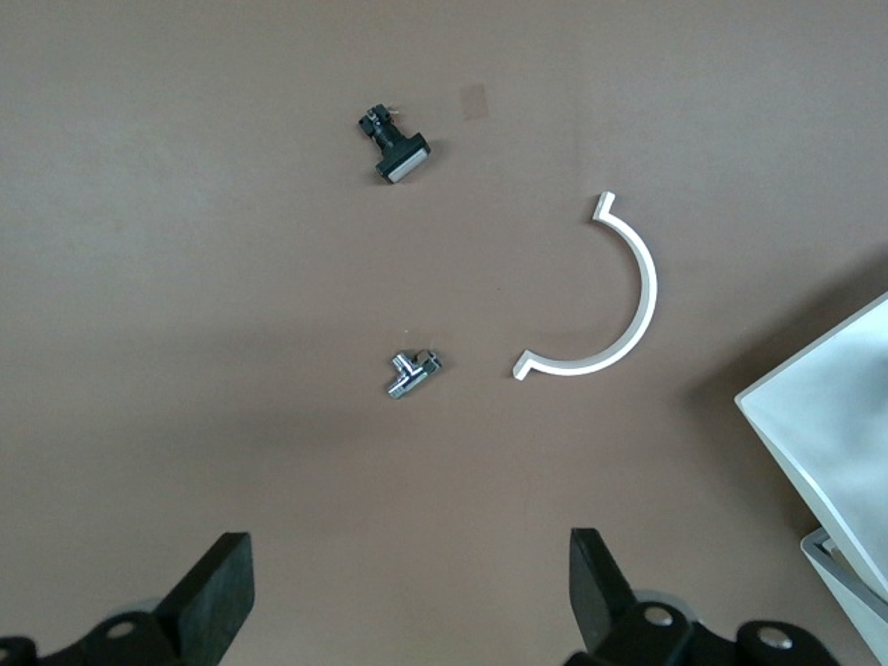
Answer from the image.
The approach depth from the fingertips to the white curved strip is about 359 mm.
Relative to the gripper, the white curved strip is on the right.
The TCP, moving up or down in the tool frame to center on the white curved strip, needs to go 9 mm up.
